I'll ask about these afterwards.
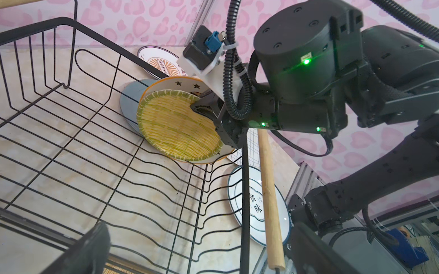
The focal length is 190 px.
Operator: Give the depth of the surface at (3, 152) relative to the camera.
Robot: Roughly 27.6 centimetres.
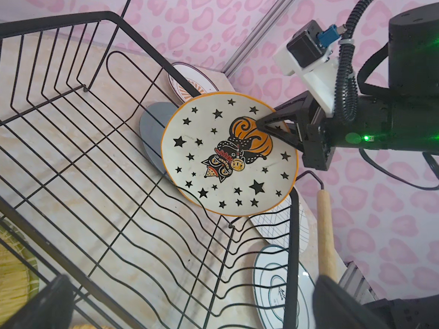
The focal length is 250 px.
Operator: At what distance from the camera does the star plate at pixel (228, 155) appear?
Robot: Maybe 41.7 centimetres.
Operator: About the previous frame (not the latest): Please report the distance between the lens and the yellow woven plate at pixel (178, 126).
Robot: It's about 37.4 centimetres away.
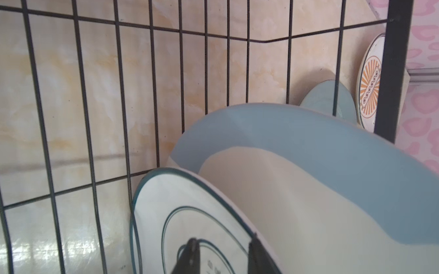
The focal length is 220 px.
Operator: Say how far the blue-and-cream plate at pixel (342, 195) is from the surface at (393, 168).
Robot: I'd say 2.5 centimetres.
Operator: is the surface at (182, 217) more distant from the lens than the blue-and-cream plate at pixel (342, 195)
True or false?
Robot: True
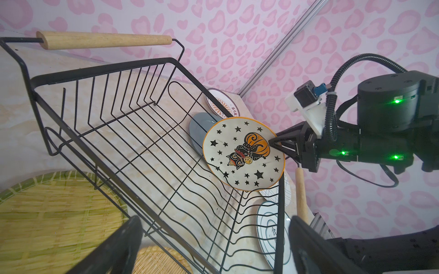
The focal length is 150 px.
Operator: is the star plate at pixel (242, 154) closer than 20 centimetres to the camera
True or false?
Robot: False
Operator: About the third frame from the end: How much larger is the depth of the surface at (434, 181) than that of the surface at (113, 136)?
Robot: That's about 24.6 centimetres.
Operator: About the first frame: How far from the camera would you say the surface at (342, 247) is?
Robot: It's 62.8 centimetres away.
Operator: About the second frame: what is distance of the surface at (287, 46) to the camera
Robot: 26.9 centimetres or so.
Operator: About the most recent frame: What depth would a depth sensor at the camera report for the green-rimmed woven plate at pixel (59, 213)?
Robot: I'd say 24.1 centimetres.
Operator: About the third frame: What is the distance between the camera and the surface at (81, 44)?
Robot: Roughly 17.0 centimetres from the viewpoint.
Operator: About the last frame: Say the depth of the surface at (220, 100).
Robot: Approximately 76.1 centimetres.
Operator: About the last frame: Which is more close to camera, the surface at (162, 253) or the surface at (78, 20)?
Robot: Looks like the surface at (162, 253).
